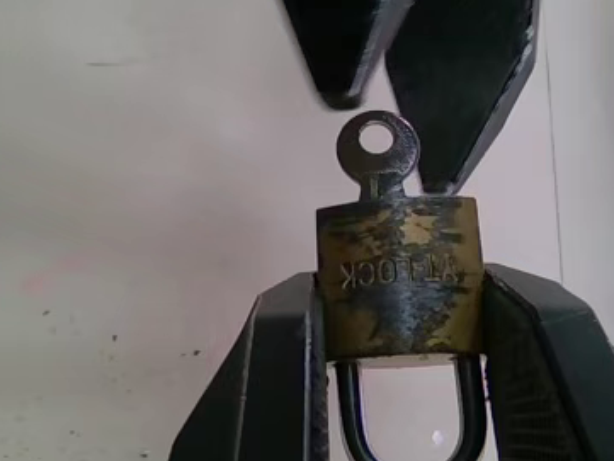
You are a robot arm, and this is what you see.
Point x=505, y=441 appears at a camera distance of 8 cm.
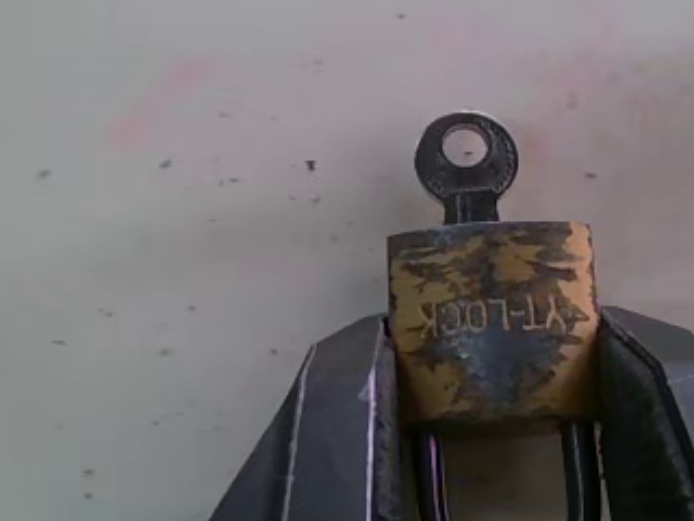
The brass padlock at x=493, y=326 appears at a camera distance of 9 cm.
